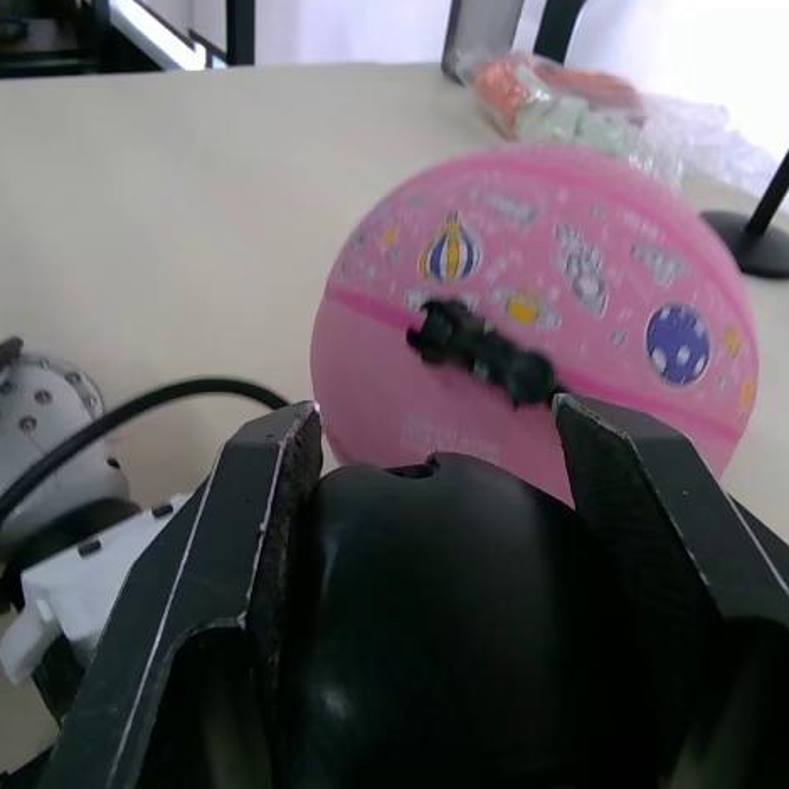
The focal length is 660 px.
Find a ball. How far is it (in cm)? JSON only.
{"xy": [562, 246], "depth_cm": 20.7}
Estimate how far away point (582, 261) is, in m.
0.20
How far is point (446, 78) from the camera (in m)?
0.81
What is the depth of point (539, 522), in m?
0.08
